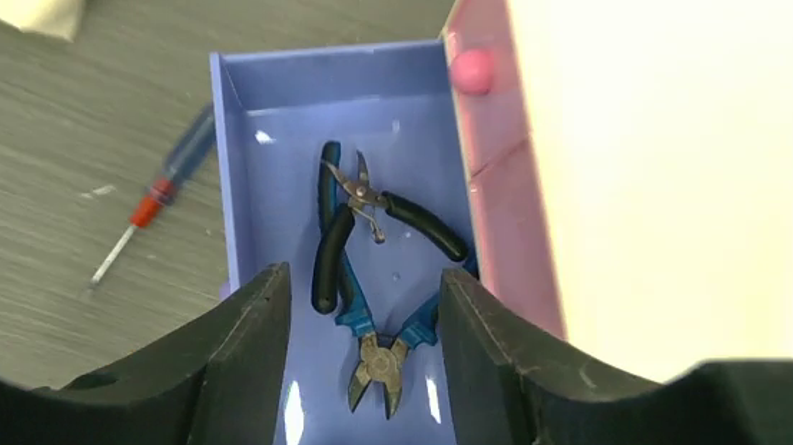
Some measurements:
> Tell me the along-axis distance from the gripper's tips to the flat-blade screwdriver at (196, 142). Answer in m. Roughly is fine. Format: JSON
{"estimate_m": 0.21}
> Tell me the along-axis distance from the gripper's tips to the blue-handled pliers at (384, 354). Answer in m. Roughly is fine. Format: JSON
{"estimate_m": 0.05}
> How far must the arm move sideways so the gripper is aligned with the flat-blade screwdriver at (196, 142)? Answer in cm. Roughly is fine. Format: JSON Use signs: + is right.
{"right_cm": -12}
